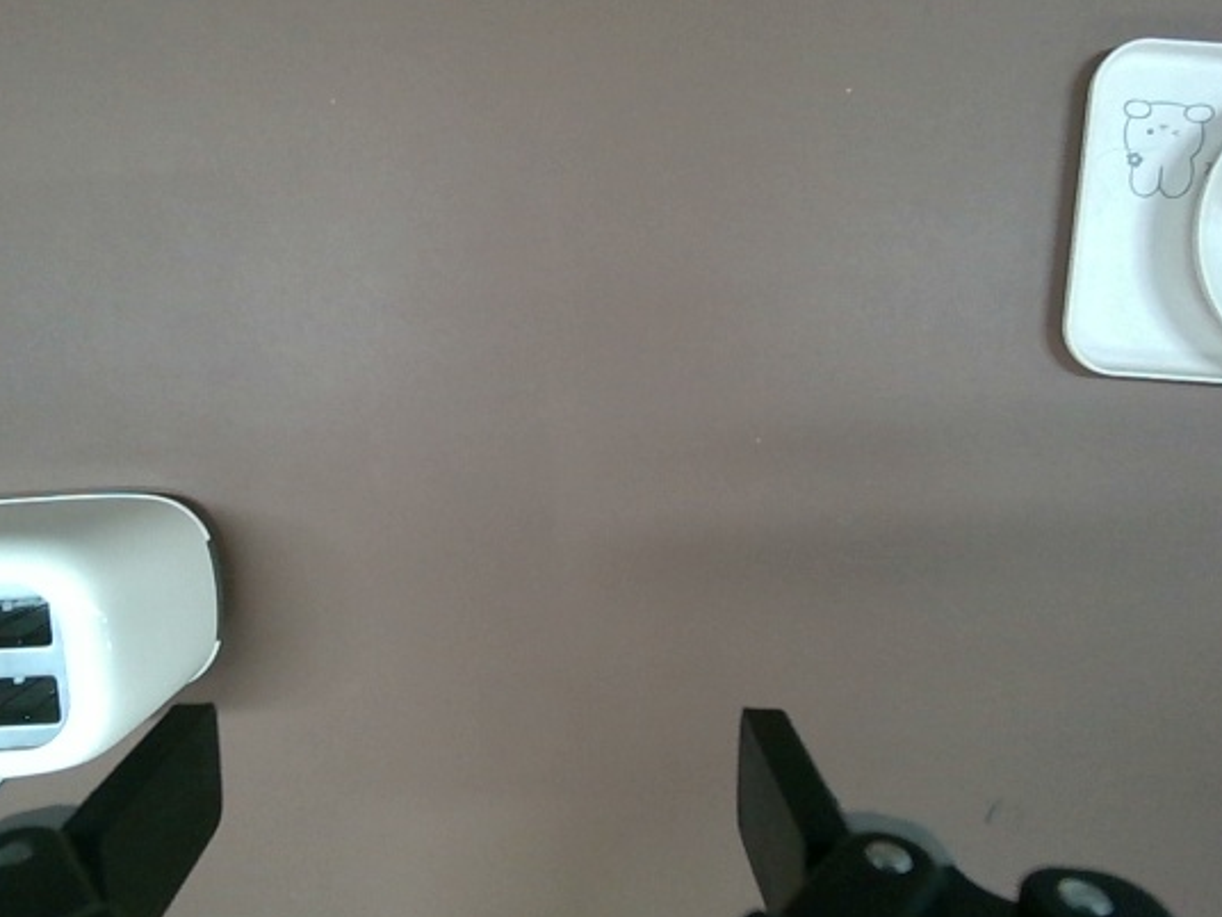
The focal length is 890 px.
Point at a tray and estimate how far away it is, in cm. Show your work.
Position in the image: (1145, 304)
Edge pixels: (1160, 39), (1160, 379)
Size in pixels = 379 - 39 = 340 px
Physical size: about 22.6 cm
Depth = focal length * physical size / size in pixels = 890 * 22.6 / 340 = 59.2 cm
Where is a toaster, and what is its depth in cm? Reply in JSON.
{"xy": [3, 633], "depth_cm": 47.1}
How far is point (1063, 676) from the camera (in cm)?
61.6
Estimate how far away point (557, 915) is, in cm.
62.9
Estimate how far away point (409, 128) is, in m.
0.59
